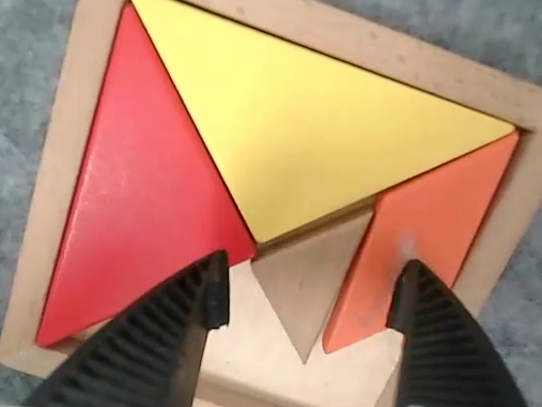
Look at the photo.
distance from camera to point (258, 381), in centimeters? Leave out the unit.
15.3

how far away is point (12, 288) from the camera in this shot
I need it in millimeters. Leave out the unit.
138

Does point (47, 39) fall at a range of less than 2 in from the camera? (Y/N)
N

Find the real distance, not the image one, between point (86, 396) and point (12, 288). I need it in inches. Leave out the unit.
2.8

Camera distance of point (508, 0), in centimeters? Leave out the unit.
12.1

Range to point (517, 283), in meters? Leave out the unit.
0.146

